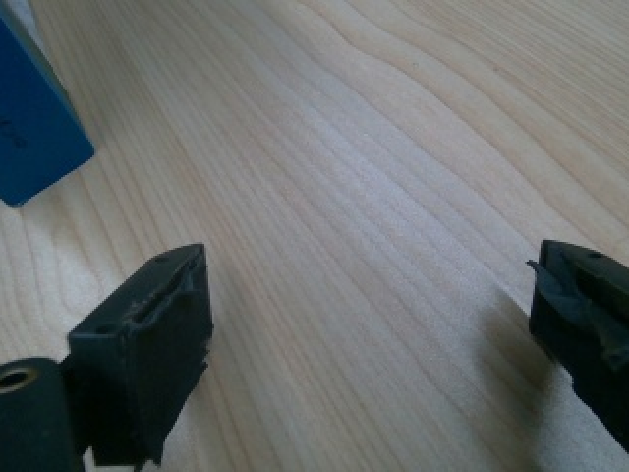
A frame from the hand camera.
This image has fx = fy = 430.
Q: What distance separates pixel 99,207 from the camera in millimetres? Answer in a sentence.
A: Its depth is about 123 mm.
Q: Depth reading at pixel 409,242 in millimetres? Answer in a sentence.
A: Pixel 409,242 sits about 114 mm away.
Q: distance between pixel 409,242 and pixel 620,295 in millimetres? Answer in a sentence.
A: It comes to 54 mm.
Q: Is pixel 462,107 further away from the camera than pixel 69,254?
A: Yep.
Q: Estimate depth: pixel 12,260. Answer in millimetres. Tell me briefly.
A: Depth: 116 mm.
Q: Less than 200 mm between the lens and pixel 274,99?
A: Yep.
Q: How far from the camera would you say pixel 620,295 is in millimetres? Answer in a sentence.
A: The camera is 65 mm from pixel 620,295.
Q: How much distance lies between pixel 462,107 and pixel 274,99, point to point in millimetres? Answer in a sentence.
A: It's about 62 mm.
